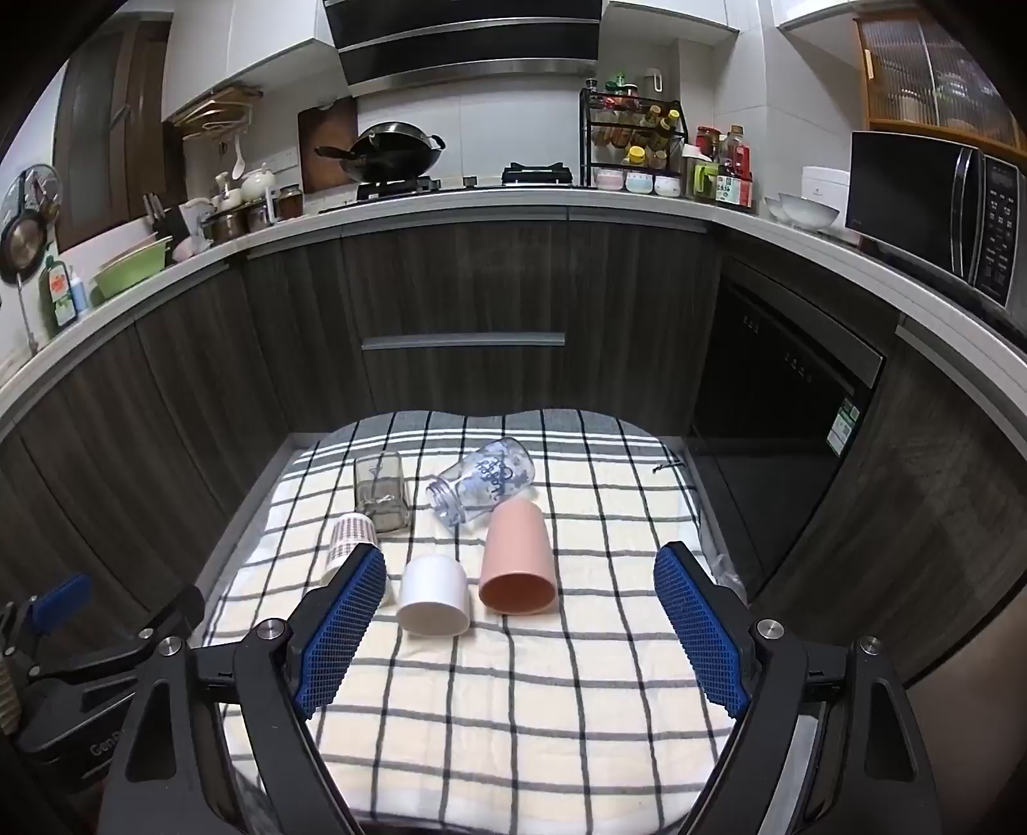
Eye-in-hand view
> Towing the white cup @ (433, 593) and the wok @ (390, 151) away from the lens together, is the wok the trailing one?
no
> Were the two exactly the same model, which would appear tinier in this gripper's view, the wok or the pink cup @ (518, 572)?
the wok
